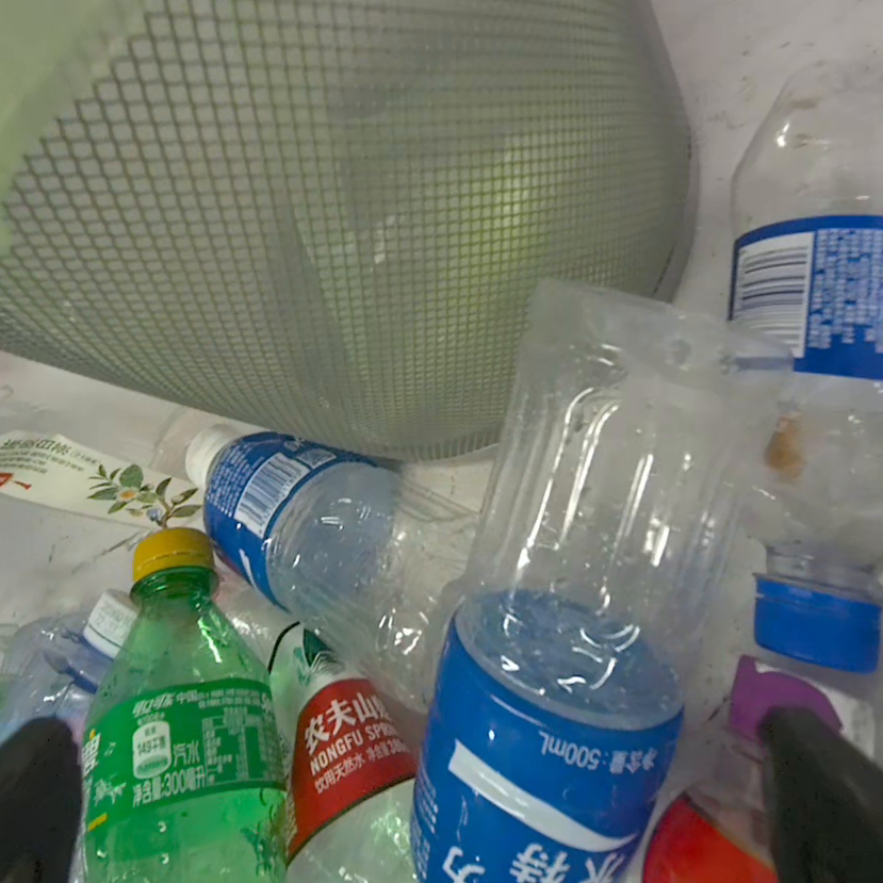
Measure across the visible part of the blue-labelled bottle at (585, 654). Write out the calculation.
Actual span ≈ 6.3 cm
Edge pixels: (453, 620), (686, 680)
Span in pixels = √((686 − 453)² + (680 − 620)²) = 241 px
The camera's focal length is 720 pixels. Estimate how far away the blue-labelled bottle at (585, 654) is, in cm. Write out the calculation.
Depth = focal length × actual span ÷ span in pixels = 720 × 6.3 ÷ 241 = 18.8 cm
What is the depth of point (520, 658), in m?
0.188
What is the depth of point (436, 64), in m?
0.150
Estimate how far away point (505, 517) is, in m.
0.196
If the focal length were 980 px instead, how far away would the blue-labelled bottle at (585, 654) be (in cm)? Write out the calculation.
Depth = focal length × actual span ÷ span in pixels = 980 × 6.3 ÷ 241 = 25.6 cm
